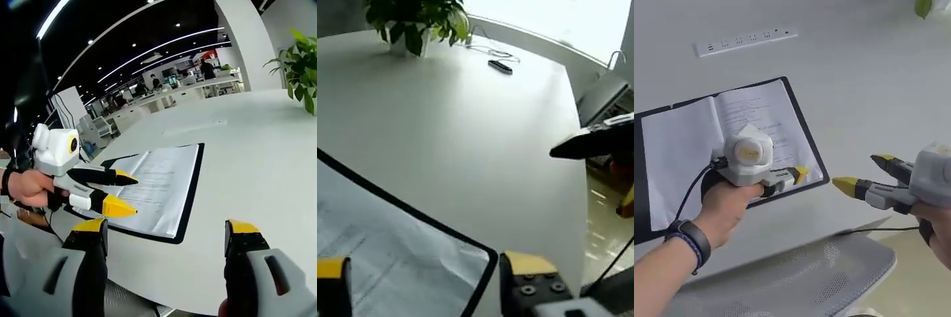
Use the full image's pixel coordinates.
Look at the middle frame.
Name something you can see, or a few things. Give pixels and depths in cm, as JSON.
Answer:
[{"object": "potted plant", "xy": [415, 7], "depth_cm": 53.0}, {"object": "page", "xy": [335, 241], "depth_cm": 15.6}]

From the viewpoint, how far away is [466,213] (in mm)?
238

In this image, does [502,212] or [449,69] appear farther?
[449,69]

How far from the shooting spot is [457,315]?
5.60 inches

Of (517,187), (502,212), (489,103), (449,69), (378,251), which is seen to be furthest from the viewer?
(449,69)

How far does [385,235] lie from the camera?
0.586ft

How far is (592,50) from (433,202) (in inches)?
89.76

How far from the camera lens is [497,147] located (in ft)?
1.170

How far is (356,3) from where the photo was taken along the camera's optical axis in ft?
6.639

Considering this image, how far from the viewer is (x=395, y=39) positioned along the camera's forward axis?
57.9 cm

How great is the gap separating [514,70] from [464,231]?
76.7cm

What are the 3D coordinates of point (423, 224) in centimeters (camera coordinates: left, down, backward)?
(4.7, 6.2, -20.2)

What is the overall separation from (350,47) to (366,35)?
1.034ft

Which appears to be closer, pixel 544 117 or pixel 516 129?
pixel 516 129

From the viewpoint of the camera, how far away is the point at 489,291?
0.573ft

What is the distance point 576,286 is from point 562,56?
215.5 centimetres

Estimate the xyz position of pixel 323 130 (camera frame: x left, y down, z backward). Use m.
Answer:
(0.223, -0.043, -0.276)

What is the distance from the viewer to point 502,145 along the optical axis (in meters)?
0.367
